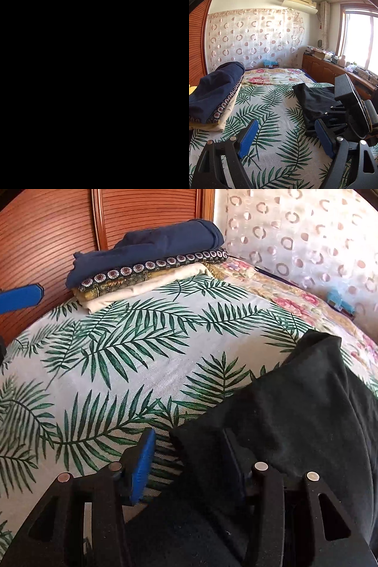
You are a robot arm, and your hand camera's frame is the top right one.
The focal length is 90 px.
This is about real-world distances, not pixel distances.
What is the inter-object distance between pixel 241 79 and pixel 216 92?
152mm

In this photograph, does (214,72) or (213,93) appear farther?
(214,72)

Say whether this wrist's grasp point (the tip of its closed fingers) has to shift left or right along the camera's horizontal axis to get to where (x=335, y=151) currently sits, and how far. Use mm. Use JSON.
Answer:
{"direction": "right", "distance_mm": 39}

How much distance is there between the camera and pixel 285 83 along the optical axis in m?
1.054

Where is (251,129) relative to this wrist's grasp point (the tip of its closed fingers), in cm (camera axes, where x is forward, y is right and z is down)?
(-3.6, -4.1, 0.0)

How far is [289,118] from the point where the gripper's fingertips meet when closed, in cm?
12.8

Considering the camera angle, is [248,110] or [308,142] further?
[248,110]

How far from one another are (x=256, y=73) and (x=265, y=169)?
1.253 meters

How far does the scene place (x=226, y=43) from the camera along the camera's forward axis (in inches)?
54.48

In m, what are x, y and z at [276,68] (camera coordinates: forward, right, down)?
(1.407, -0.115, -0.416)

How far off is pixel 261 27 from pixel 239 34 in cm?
48.6

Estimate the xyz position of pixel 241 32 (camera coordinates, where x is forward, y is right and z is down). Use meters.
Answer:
(1.391, -0.888, -1.287)

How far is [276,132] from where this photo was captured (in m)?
0.209

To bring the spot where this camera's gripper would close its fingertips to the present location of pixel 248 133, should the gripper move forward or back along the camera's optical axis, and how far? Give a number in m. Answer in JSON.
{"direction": "back", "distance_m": 0.046}

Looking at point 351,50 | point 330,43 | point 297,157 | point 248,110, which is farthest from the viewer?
point 330,43

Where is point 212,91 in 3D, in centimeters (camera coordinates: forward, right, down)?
(18.8, -19.2, -1.1)

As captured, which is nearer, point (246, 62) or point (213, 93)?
point (213, 93)

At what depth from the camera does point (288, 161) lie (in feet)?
0.478

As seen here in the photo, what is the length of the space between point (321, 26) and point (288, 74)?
1.732 metres

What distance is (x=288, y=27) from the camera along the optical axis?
161.9cm

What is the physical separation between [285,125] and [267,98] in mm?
130

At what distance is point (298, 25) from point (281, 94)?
6.966ft

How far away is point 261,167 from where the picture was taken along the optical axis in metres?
0.128

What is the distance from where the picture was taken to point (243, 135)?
76mm

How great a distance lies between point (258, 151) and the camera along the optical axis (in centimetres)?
16.0

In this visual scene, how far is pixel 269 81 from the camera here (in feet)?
3.463

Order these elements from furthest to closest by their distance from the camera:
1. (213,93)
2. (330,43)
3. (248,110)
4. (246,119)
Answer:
(330,43), (248,110), (246,119), (213,93)
